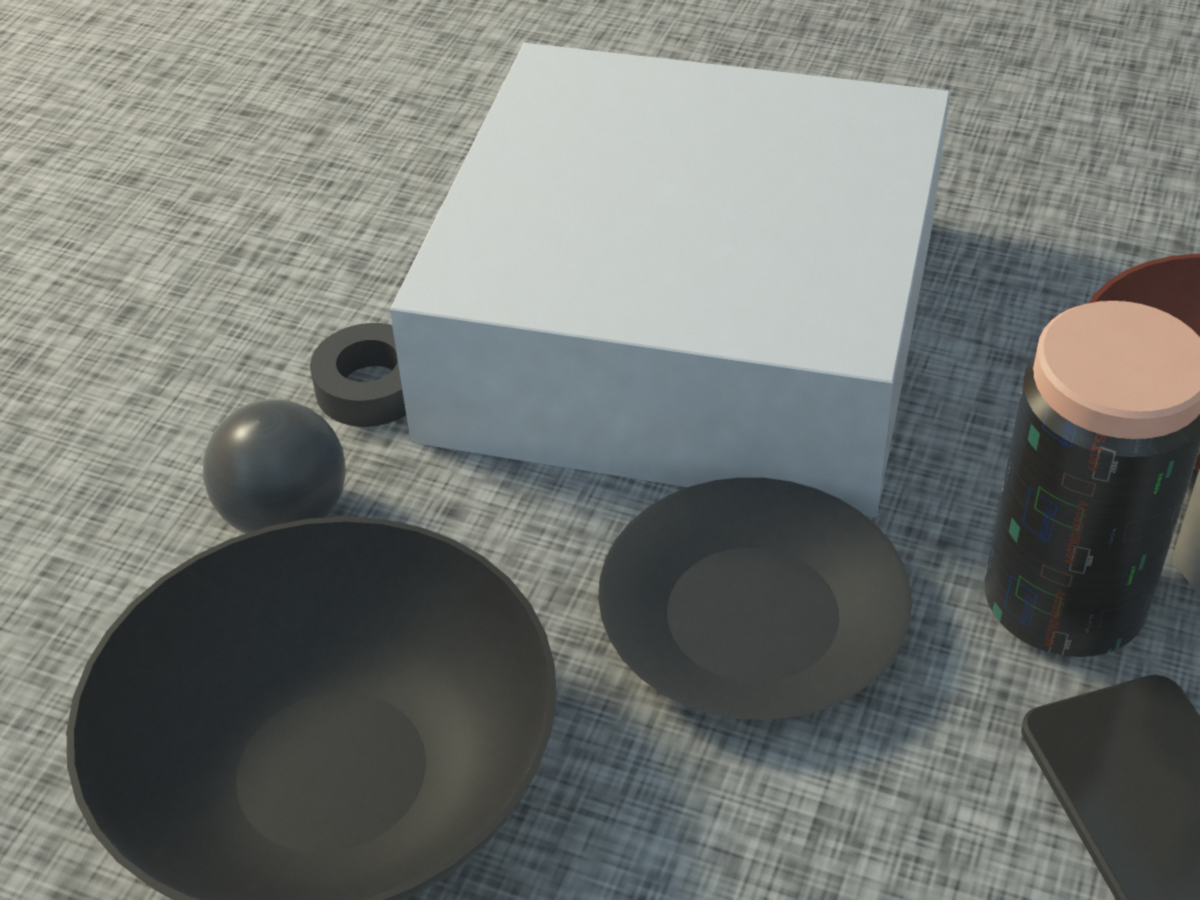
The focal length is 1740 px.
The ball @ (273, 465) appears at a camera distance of 793 mm.
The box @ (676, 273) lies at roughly 827 mm from the camera.
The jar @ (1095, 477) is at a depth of 688 mm.
